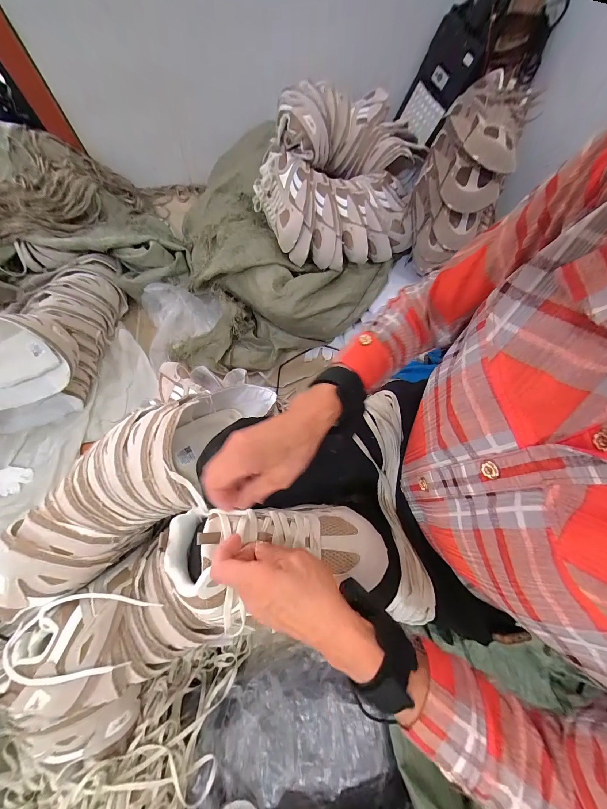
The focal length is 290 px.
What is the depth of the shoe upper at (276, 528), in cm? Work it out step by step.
Edge pixels: (163, 566), (388, 562)
Actual size ≈ 25.2 cm
Apparent size = sqrt((388 - 163)^2 + (566 - 562)^2) = 225 px
Depth = focal length * actual size / apparent size = 290 * 25.2 / 225 = 32.5 cm
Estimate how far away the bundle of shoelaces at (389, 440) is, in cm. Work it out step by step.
Edge pixels: (371, 394), (415, 626)
Actual size ≈ 31.1 cm
Apparent size = sqrt((415 - 371)^2 + (626 - 394)^2) = 236 px
Depth = focal length * actual size / apparent size = 290 * 31.1 / 236 = 38.2 cm
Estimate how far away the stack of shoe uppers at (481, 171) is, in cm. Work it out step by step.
Edge pixels: (502, 69), (419, 274)
Actual size ≈ 50.7 cm
Apparent size = sqrt((502 - 419)^2 + (274 - 69)^2) = 221 px
Depth = focal length * actual size / apparent size = 290 * 50.7 / 221 = 66.5 cm
